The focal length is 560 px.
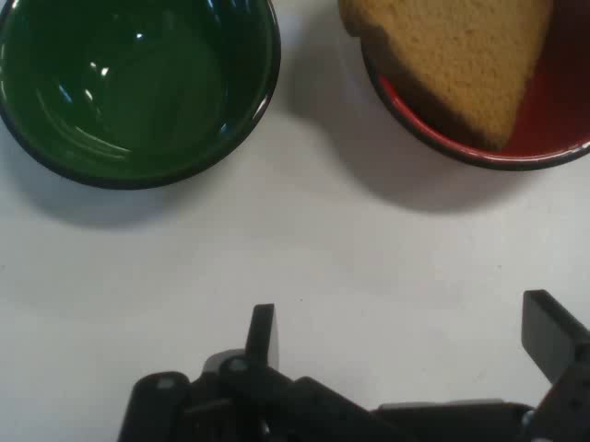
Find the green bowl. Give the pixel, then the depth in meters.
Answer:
(135, 87), 0.353 meters

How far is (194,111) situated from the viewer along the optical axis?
1.150 ft

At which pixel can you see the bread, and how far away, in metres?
(457, 60), 0.300 metres

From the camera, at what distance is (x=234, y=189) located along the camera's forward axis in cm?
34.5

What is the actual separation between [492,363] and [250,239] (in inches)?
6.25

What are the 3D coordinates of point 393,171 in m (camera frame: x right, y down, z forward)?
(0.061, -0.030, 0.346)

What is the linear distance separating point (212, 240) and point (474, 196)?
0.533ft

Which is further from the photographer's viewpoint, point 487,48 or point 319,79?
point 319,79

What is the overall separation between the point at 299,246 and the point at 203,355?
3.36 inches

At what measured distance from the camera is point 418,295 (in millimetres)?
332

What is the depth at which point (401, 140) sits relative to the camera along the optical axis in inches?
13.79

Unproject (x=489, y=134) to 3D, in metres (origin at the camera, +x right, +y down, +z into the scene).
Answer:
(0.108, -0.048, 0.313)

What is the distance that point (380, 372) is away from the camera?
0.324 meters

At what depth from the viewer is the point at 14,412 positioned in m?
0.320

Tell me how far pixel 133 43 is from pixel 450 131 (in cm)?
20.3

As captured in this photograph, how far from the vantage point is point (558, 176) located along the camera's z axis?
1.135 feet

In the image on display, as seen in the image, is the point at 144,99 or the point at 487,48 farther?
the point at 144,99

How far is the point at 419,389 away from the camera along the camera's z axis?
12.67 inches

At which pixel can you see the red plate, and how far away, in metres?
[553, 139], 0.317 metres
